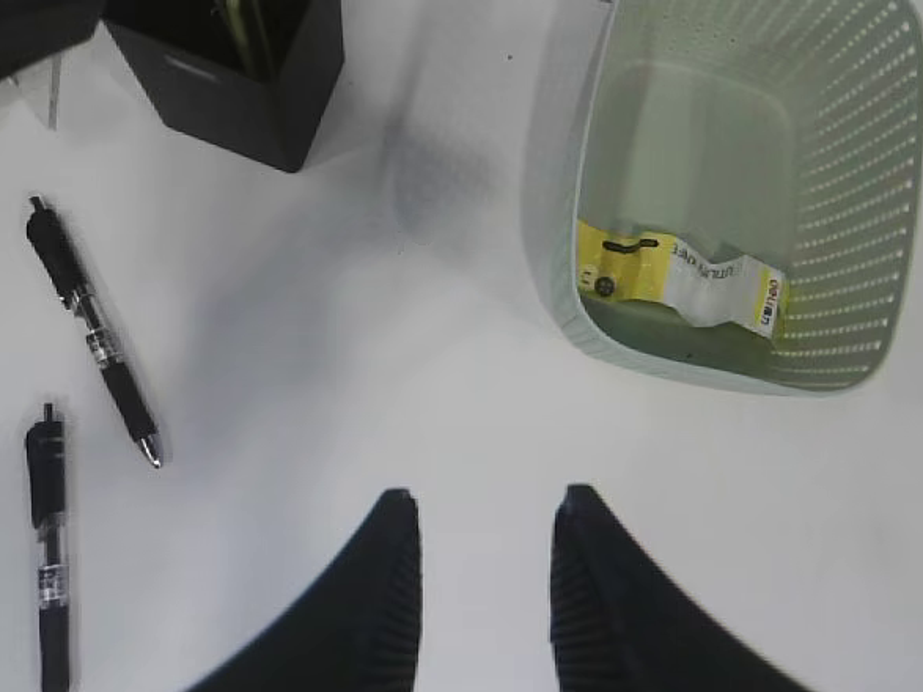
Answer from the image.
[request] find the forward offset of the basket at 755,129 from the fingertips along the approach axis
(in cm) Leave out the unit.
[reply] 35.7
[request] The black pen at 44,231 — how far ahead of the fingertips along the approach axis? (in cm) Leave out the unit.
[reply] 27.4
[request] how far left or right do the fingers have to go to be in line with the black pen at 44,231
(in cm)
[reply] left by 20.8
[request] What horizontal-and-vertical displacement aligns the gripper with the basket? (in cm)
[reply] right by 16.4, up by 0.2
